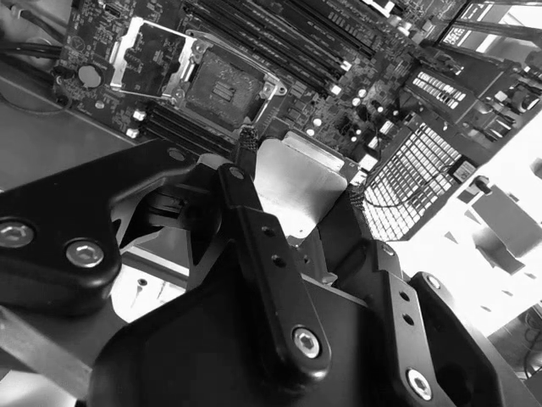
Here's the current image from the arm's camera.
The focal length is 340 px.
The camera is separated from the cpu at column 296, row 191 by 148 mm.
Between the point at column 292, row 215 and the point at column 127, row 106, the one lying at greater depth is the point at column 127, row 106.
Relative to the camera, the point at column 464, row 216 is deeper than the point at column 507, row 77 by 201 mm.
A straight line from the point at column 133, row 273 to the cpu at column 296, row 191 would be 351 mm long.
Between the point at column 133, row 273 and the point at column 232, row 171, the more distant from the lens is the point at column 133, row 273.
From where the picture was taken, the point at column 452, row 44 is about 275 mm away.
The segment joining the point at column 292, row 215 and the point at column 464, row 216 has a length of 342 mm.
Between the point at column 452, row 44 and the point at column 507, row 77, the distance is 85 mm.
